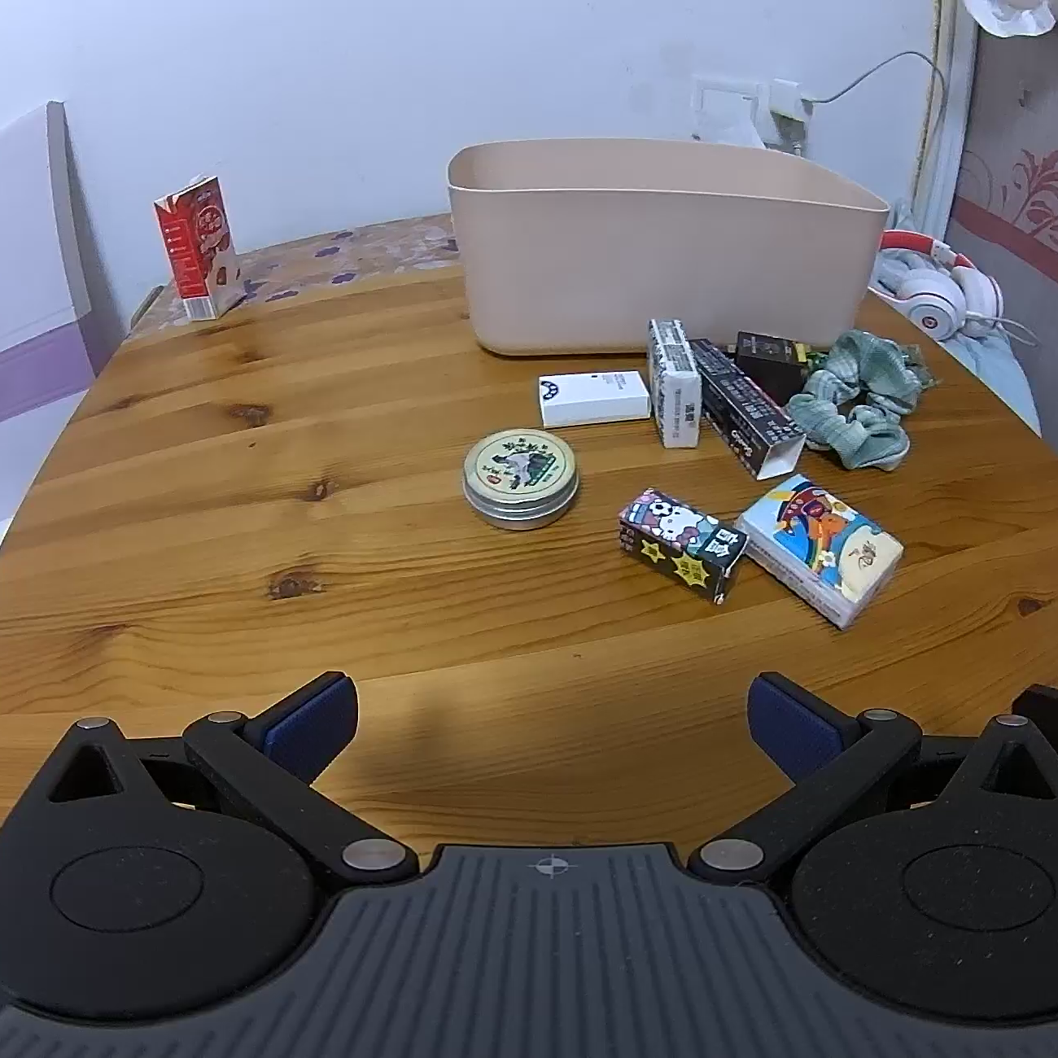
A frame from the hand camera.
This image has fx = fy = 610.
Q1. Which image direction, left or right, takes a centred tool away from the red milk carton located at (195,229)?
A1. right

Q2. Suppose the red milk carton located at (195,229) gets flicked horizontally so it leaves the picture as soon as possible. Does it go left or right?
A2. left

